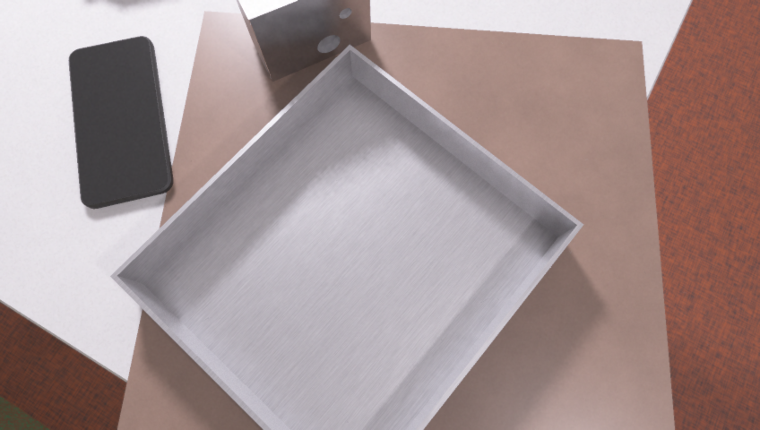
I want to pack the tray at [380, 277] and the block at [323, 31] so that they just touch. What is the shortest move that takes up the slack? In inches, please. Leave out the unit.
0.9

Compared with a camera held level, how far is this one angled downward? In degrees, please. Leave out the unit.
74

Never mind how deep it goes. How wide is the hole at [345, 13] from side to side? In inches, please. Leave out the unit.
0.4

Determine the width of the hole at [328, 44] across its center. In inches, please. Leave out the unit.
0.9

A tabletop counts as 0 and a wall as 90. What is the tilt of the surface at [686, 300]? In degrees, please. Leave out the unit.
0

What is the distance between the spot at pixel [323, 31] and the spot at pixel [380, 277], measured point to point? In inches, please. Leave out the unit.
8.4

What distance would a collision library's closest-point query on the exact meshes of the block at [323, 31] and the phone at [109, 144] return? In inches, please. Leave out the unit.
3.5

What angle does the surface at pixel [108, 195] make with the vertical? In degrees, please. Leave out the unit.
89

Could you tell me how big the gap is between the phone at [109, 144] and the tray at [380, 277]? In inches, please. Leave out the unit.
1.6

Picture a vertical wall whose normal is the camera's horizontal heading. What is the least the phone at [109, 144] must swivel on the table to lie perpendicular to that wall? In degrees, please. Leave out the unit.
15

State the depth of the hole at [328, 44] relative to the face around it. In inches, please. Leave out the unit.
0.3

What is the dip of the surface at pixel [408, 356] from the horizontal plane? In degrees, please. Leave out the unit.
0

